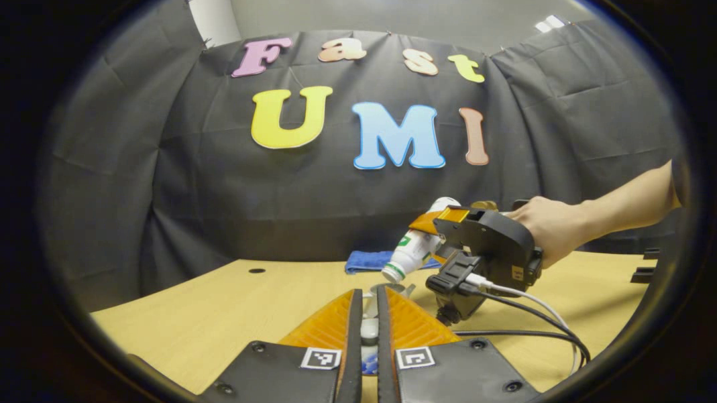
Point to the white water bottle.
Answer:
(415, 245)

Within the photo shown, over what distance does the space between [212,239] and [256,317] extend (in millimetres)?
630

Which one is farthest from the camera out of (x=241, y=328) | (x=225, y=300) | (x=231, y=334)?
(x=225, y=300)

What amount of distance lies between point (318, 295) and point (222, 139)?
85.6 cm

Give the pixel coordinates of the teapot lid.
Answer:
(369, 329)

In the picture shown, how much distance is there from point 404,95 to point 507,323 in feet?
3.55

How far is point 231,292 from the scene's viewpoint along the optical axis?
1.539 feet

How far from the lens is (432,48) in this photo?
1.00m

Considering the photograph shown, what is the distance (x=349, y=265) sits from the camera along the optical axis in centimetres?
71.3

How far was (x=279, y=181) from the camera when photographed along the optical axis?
0.83 metres

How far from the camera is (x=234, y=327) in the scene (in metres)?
0.29

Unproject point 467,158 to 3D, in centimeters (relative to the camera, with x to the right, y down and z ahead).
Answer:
(52.1, -23.4, 91.7)

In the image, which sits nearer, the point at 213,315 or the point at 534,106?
the point at 213,315

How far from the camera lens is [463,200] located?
895mm

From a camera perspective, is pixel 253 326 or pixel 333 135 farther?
pixel 333 135

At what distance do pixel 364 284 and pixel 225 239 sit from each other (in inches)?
25.80

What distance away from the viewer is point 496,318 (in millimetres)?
291

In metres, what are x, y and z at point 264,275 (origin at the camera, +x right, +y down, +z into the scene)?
(-0.327, 0.290, 0.652)

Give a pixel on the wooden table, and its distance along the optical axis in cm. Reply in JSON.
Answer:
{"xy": [216, 312], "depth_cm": 33.1}

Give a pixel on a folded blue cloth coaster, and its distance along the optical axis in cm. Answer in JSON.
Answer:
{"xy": [367, 261], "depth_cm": 73.7}

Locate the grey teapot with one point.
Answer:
[400, 288]

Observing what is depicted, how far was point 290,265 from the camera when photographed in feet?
2.60
